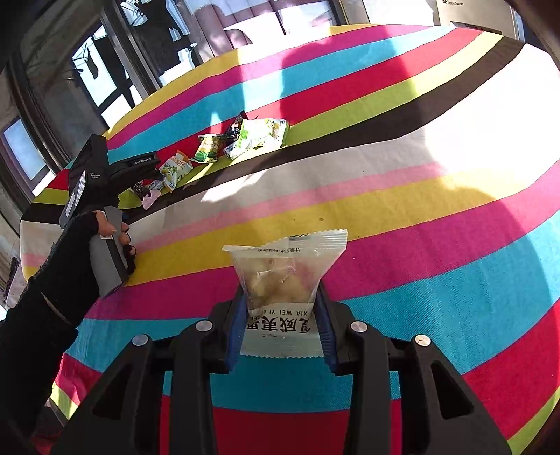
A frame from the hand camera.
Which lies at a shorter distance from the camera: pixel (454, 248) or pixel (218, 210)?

pixel (454, 248)

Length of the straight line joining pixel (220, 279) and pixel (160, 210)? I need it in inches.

7.5 inches

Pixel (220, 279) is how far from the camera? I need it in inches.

6.3 inches

